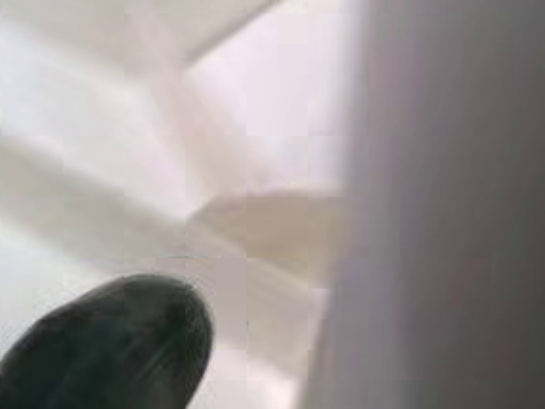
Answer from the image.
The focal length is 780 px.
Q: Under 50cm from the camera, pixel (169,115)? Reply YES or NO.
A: YES.
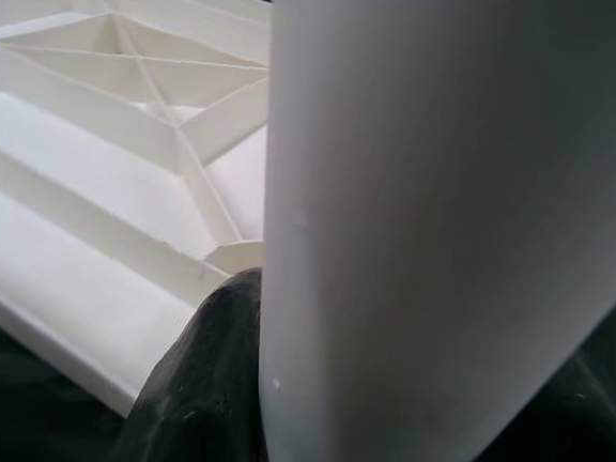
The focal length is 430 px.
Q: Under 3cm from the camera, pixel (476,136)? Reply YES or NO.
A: NO.
